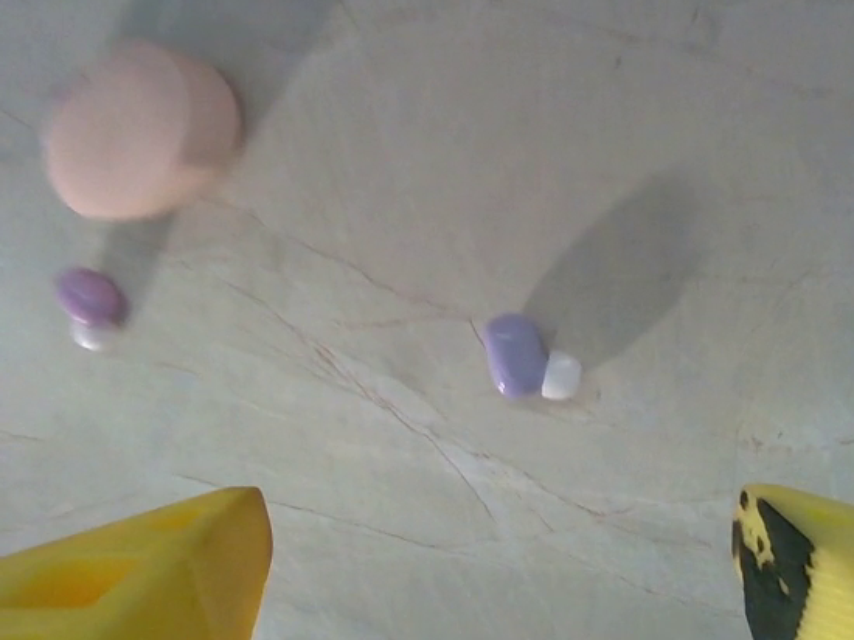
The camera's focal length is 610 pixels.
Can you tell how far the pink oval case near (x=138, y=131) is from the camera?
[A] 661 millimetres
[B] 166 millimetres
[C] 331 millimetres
[B] 166 millimetres
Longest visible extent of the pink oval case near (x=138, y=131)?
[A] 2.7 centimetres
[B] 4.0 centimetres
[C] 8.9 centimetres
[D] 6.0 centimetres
[D] 6.0 centimetres
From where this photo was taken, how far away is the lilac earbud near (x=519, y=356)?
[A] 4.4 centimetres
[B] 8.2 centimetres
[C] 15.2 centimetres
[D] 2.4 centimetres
[C] 15.2 centimetres
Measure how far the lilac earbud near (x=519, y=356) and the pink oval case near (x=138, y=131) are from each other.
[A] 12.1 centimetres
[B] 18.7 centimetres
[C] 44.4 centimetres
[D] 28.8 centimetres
[A] 12.1 centimetres
